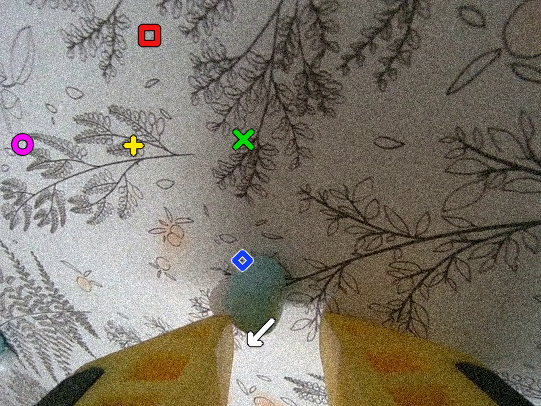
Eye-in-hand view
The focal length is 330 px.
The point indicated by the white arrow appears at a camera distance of 11 centimeters.
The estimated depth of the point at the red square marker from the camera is 8 centimeters.
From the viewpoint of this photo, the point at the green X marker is 8 centimeters away.
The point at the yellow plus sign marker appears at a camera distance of 9 centimeters.
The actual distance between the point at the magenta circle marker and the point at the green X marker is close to 9 centimeters.
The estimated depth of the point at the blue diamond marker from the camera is 9 centimeters.
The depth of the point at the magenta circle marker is 11 centimeters.
